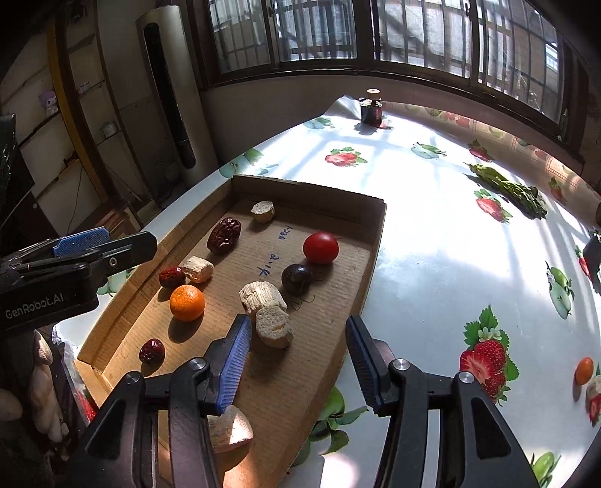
distance from the point at column 221, row 131 to the point at column 350, row 443? I need it in inches. Return JSON.
Answer: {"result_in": 79.9}
How far is the point at column 325, row 326 from where the picture was taken? I need it in inches. Return JSON.
Answer: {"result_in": 6.9}
From the viewpoint of this shot, is the point at column 469, row 321 under 10 in away? Return JSON.
Answer: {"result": true}
